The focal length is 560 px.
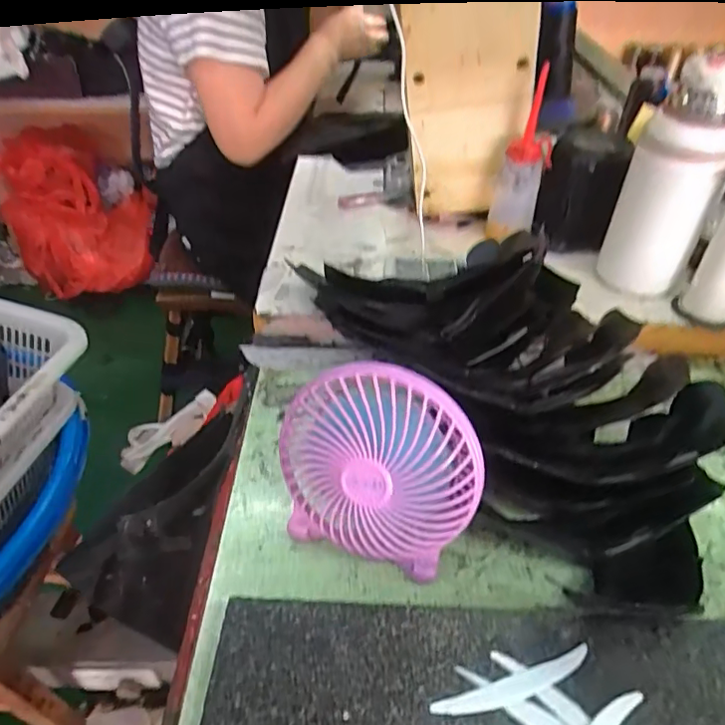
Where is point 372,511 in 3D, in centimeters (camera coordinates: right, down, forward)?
(0.6, 9.2, 34.4)

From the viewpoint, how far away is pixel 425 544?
351 millimetres

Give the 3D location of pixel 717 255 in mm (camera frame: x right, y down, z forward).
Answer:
(327, -99, 512)

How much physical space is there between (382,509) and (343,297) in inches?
8.08

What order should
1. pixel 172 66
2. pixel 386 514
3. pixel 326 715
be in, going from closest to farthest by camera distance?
pixel 326 715
pixel 386 514
pixel 172 66

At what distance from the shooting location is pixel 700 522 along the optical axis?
410 mm

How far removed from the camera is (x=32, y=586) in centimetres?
70.2

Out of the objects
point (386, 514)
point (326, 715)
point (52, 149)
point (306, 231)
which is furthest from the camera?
point (52, 149)

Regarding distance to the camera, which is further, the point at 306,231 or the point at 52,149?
the point at 52,149

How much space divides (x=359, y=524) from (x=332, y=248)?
0.38 meters

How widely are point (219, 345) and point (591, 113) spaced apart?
1.17 metres

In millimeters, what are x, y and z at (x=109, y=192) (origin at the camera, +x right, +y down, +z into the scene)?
(-824, -552, 1808)

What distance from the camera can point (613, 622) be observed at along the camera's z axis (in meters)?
0.32

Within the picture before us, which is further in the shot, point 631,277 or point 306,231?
point 306,231

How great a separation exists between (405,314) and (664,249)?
11.12 inches

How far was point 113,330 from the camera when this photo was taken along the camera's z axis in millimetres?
1658

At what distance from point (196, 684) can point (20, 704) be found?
597mm

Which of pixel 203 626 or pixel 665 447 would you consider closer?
pixel 203 626

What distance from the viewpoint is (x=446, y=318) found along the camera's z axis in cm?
45.6

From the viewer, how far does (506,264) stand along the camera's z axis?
457 millimetres

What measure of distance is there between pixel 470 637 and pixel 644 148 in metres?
0.46

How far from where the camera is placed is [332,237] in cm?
68.7

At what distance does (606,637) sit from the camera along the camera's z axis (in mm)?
317
